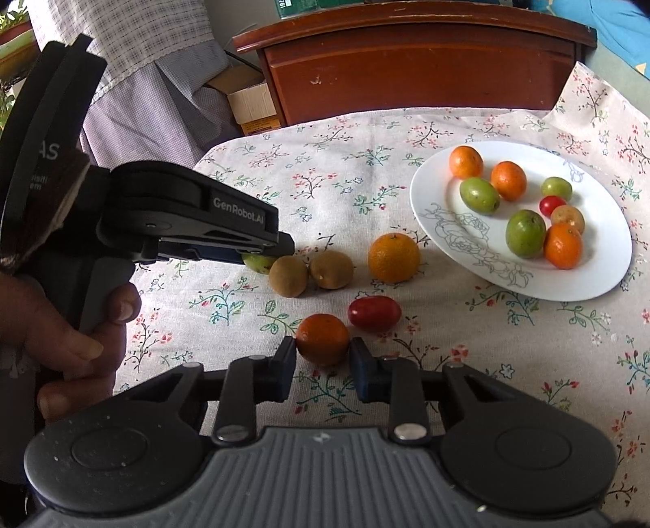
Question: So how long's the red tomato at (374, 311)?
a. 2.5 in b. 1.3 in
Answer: b

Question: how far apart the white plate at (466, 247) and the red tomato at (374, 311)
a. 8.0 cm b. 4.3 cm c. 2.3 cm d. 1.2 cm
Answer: a

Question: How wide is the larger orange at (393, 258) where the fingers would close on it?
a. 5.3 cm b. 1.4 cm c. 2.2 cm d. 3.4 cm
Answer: d

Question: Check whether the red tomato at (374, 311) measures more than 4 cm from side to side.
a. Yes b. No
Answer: b

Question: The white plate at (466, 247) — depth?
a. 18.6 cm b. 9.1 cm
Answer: a

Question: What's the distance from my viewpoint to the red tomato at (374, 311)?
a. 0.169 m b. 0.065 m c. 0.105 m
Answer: a

